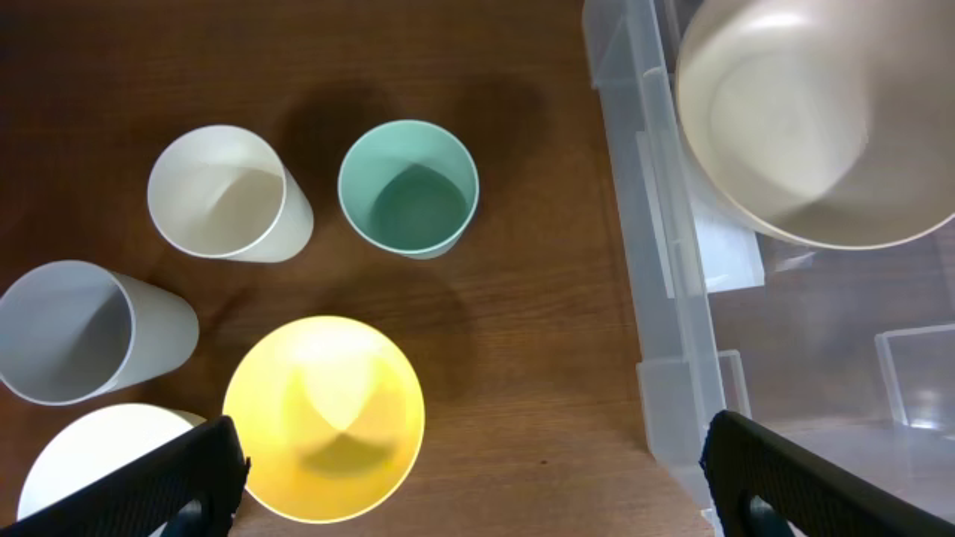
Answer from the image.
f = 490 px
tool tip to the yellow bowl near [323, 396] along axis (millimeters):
188
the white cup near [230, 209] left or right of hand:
left
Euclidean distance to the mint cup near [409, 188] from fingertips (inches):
11
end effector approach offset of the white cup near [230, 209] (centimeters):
25
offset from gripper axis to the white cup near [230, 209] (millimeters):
171 to the left, then 37 down
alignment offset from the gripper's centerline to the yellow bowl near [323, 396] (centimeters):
11 to the left, then 15 down
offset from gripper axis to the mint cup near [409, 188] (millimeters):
50 to the left, then 29 down
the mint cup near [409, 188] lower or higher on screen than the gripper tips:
higher
